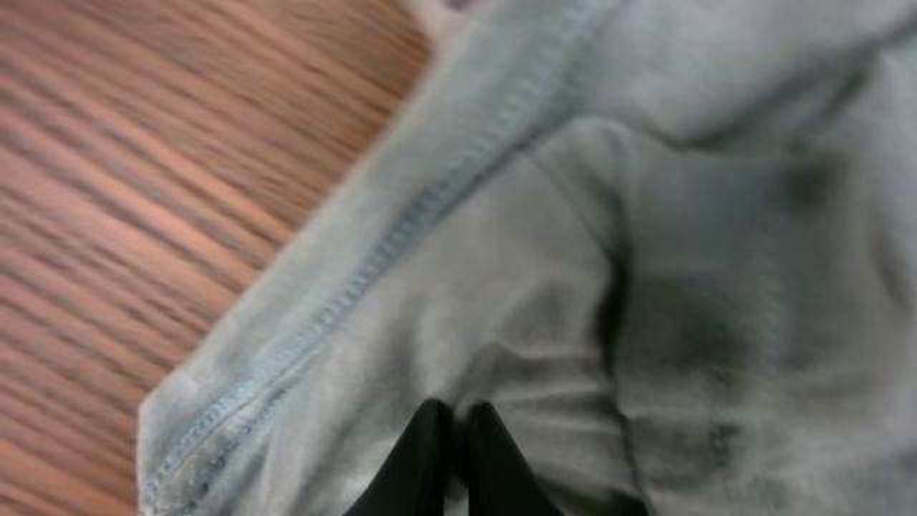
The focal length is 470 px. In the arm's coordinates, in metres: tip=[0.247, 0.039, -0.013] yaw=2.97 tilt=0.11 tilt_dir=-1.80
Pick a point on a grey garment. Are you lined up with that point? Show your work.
Grey garment: pixel (606, 252)
Where the gripper would land: (454, 417)
Gap right in the image ≈ 0.027 m
Gap up in the image ≈ 0.037 m
Image right, in the arm's axes = (cos(yaw), sin(yaw)) = (cos(2.97), sin(2.97)) = (-0.985, 0.171)
Image up, in the arm's axes = (-sin(yaw), cos(yaw)) = (-0.171, -0.985)
Move = gap right · image right + gap up · image up = 0.027 · (-0.985, 0.171) + 0.037 · (-0.171, -0.985) = (-0.033, -0.032) m
New position = tip + move = (0.247, 0.039) + (-0.033, -0.032) = (0.214, 0.007) m
Length of the move = √((-0.033)² + (-0.032)²) = 0.046 m
Lined up (within 0.02 m)? 0.046 ≥ 0.02, so no
